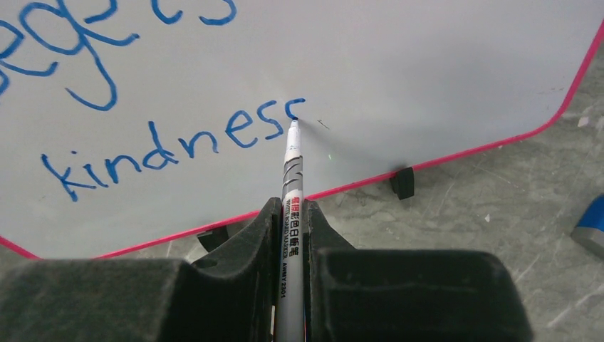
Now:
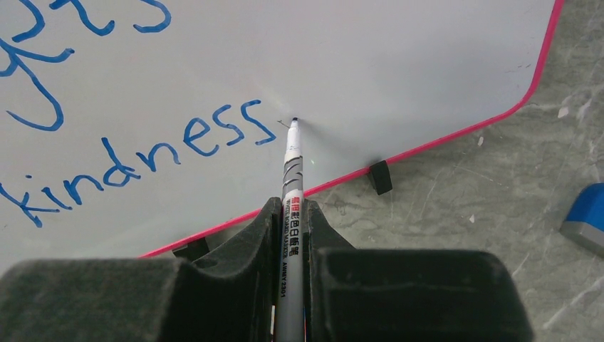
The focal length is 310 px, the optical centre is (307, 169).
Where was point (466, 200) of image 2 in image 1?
[483, 200]
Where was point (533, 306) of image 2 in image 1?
[540, 305]
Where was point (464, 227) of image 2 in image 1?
[479, 226]
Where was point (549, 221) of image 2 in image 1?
[561, 225]
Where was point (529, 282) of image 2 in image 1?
[537, 282]
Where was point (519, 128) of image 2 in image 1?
[539, 134]
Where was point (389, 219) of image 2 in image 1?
[408, 212]
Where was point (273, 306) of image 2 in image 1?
on the gripper
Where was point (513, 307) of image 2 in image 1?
on the gripper
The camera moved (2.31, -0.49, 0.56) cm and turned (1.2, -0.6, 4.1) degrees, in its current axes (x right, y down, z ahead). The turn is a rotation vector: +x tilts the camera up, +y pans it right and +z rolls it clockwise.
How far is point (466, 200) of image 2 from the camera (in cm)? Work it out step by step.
Same point in image 1: (483, 200)
Lens distortion: small
Without the rotation = (483, 200) rotated by (-1.2, 0.6, -4.1) degrees = (490, 194)
Shift in x = 490 - 466 = 24 px
Pixels from centre = 490 - 307 = 183 px
Depth = (focal length * move right - pixels from centre * move ahead) / shift = (310 * 2.31 - 183 * 0.56) / 24 = (716.1 - 102.48) / 24 = 613.62 / 24 = 25.6 cm
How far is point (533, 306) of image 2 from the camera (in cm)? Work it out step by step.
Same point in image 1: (540, 305)
Lens distortion: small
Without the rotation = (540, 305) rotated by (-1.2, 0.6, -4.1) degrees = (557, 296)
Shift in x = 557 - 533 = 24 px
Pixels from centre = 557 - 307 = 250 px
Depth = (focal length * move right - pixels from centre * move ahead) / shift = (310 * 2.31 - 250 * 0.56) / 24 = (716.1 - 140) / 24 = 576.1 / 24 = 24.0 cm
